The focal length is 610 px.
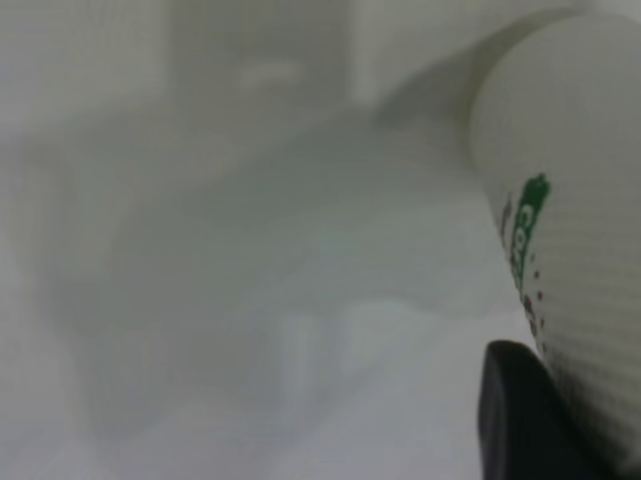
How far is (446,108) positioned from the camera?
20.2 centimetres

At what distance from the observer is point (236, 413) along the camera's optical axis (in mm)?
235

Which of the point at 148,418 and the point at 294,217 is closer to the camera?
the point at 294,217

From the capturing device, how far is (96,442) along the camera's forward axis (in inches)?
9.01

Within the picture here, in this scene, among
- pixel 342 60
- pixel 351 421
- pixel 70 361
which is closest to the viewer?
pixel 342 60

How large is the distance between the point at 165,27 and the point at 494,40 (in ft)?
0.331

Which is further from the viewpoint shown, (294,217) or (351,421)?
(351,421)

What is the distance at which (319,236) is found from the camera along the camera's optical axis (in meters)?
0.212

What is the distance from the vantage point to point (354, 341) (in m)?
0.232

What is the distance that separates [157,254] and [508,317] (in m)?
0.134

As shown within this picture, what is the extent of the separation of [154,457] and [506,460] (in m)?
0.182

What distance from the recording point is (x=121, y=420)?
22.7 centimetres

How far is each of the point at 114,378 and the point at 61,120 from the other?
0.092 m

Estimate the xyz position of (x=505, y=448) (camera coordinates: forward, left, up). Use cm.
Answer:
(9.1, -2.6, -3.0)

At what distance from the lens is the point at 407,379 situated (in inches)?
9.59

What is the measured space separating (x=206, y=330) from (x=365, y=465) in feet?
0.306

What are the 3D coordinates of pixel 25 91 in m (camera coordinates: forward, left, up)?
(0.177, 0.086, 0.045)

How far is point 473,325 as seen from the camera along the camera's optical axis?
239 millimetres

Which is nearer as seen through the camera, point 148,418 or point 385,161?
point 385,161

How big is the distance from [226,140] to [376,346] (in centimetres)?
9.7

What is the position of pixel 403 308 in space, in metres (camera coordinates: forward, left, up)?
(0.230, -0.028, -0.023)

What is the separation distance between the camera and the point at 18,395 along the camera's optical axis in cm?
21.5

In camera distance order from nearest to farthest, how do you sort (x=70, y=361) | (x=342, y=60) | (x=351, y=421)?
(x=342, y=60) < (x=70, y=361) < (x=351, y=421)
